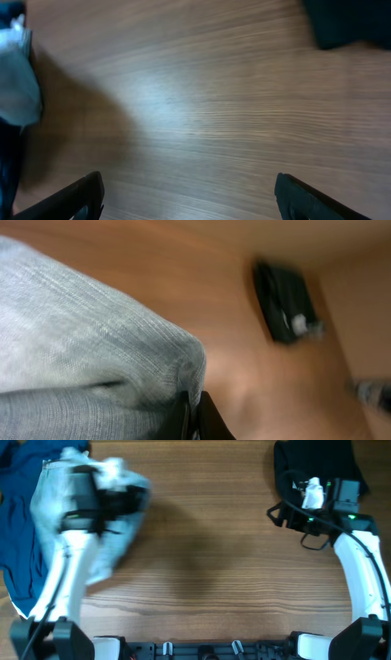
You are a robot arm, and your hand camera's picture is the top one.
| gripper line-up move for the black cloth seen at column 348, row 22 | Right by 153 mm and up by 69 mm. |
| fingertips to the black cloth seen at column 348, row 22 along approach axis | 142 mm. |
